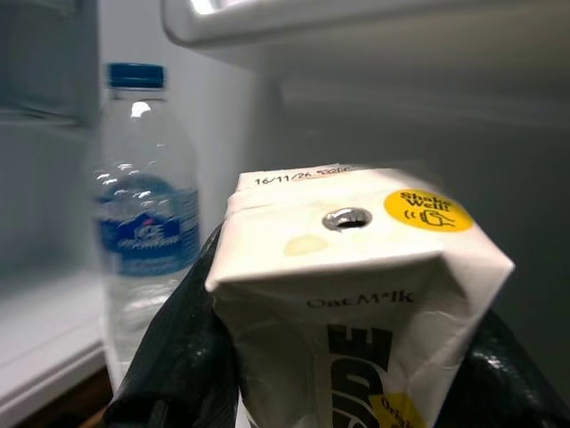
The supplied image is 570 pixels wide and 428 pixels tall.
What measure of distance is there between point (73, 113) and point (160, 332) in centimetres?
35.9

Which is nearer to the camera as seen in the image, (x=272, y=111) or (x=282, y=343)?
(x=282, y=343)

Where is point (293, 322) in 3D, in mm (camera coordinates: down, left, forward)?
(19, -2, 60)

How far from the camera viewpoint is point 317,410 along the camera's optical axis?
0.235 ft

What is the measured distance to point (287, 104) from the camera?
270mm

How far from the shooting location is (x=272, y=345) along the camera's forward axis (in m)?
0.063

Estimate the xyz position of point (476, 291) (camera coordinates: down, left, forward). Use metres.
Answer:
(0.012, -0.029, 0.054)

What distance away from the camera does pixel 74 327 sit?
13.08 inches

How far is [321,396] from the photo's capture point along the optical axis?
6.9 cm

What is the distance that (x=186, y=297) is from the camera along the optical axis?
0.065m

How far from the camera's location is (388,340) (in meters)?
0.060

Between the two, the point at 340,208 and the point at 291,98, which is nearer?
the point at 340,208

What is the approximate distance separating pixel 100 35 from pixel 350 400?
1.151ft

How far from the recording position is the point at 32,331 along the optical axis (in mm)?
323

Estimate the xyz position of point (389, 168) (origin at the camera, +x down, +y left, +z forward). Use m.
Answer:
(-0.009, -0.023, 0.079)

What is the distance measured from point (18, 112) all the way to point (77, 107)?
0.089m

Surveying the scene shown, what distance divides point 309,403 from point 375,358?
0.019 m

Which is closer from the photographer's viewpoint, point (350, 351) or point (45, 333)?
point (350, 351)

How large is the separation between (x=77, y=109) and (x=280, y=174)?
1.097 feet

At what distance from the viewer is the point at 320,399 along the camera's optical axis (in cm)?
7.0

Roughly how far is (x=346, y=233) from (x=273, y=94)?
0.753 feet
